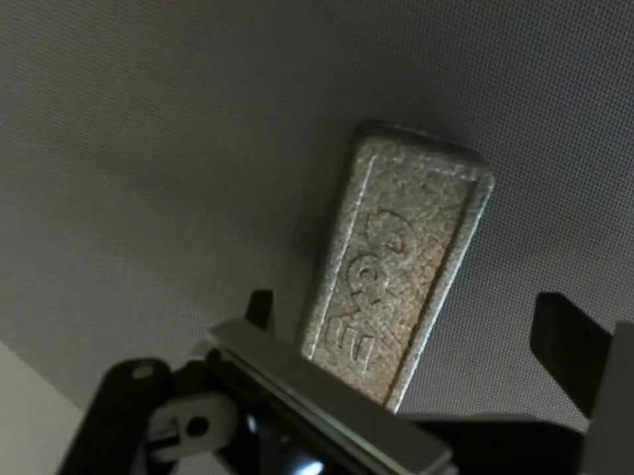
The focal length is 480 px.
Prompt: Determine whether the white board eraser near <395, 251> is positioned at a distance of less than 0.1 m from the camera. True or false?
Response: False

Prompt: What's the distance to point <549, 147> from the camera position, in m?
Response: 0.187 m

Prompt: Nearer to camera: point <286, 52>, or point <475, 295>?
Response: Point <286, 52>

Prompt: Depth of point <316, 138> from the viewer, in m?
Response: 0.190 m

